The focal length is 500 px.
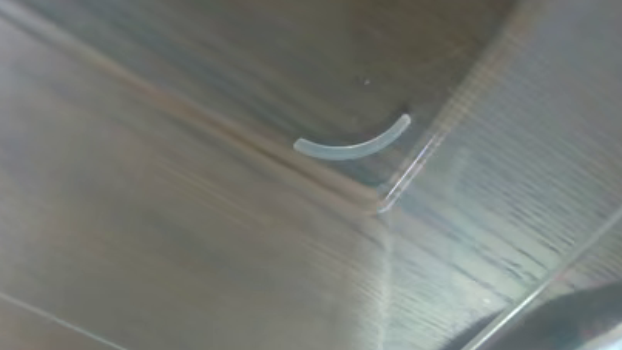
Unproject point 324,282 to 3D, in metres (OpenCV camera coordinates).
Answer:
(0.006, 0.043, 0.198)

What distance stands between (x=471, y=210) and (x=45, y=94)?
0.501 ft

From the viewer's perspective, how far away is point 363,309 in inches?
7.89

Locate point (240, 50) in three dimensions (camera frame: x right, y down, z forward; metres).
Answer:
(-0.021, -0.038, 0.158)

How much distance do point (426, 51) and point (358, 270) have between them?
87mm

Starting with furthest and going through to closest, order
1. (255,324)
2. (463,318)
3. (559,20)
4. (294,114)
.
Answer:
(255,324) > (463,318) > (294,114) > (559,20)

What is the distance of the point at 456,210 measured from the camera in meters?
0.169

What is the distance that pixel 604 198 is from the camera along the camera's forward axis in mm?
155

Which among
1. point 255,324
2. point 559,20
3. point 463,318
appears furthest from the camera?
point 255,324

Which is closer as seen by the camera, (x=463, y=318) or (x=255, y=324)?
(x=463, y=318)

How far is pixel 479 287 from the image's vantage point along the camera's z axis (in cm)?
18.3

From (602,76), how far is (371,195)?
0.261 feet

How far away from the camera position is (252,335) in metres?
0.222

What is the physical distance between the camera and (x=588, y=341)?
185mm

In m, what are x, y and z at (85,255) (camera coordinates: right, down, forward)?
(-0.096, 0.035, 0.218)

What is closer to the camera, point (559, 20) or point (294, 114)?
point (559, 20)

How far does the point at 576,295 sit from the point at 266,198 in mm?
120

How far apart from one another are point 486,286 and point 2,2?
19.0 cm

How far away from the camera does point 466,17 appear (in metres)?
0.139

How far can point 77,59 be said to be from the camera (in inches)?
6.79

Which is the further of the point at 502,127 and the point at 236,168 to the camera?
the point at 236,168

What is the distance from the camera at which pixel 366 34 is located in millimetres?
148

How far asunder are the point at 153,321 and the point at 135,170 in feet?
0.264
